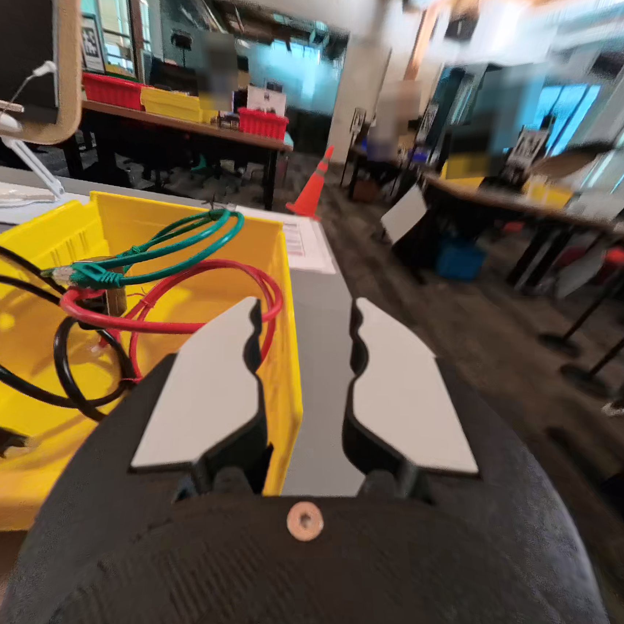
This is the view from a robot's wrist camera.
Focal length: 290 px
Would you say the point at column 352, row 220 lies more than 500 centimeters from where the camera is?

nope

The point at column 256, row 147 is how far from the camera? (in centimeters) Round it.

Looks like 167 centimeters.

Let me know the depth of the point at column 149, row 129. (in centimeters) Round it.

Close to 161 centimeters.

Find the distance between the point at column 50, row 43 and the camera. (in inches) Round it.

Roughly 14 inches from the viewpoint.

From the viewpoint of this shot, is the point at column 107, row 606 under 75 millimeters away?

yep

